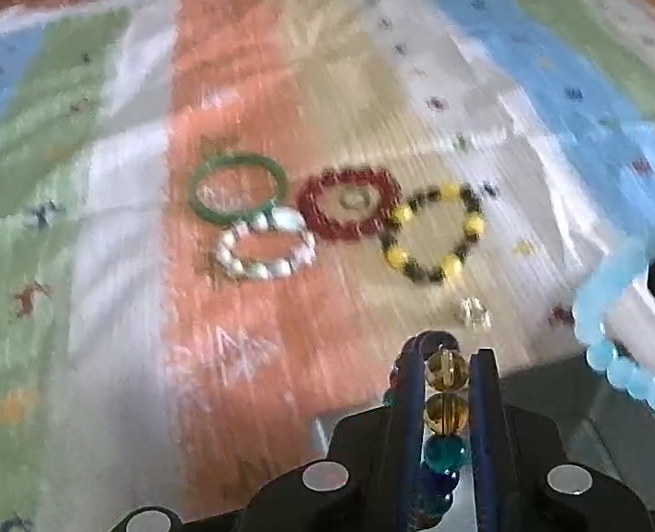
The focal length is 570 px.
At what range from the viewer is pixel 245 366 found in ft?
1.014

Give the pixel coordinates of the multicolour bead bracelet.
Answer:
(440, 436)

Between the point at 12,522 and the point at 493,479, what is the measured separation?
27.0cm

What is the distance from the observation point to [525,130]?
441 mm

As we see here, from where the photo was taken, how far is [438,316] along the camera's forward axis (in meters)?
0.328

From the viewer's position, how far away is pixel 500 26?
23.22 inches

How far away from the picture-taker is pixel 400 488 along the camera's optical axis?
0.265ft

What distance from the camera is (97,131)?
0.467 metres

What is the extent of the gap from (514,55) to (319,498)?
559 mm

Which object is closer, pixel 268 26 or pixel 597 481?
pixel 597 481

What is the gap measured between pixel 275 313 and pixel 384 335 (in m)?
0.066

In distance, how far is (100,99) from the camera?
505 mm

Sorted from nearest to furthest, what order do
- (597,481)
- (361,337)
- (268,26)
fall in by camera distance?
(597,481)
(361,337)
(268,26)

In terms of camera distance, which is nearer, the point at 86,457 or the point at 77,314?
the point at 86,457

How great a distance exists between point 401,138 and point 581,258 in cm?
17.3

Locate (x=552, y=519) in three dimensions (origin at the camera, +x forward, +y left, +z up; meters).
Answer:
(0.070, -0.030, -0.036)

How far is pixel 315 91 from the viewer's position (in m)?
0.498

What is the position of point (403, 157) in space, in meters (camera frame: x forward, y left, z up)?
(0.426, -0.057, 0.083)
